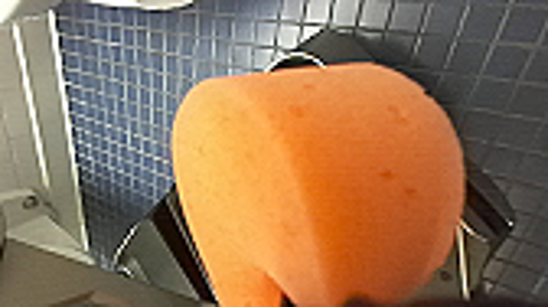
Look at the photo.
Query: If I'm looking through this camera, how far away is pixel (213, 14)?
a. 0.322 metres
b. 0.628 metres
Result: b
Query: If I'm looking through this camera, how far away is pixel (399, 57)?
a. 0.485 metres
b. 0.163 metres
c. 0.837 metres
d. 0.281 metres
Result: a
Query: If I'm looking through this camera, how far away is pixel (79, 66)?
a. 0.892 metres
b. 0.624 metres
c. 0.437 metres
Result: a
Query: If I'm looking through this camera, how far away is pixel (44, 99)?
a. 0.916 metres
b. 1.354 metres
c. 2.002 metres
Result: a
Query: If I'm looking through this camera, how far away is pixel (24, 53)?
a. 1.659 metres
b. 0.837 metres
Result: b
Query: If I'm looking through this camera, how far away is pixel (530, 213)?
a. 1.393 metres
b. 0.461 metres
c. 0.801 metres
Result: b
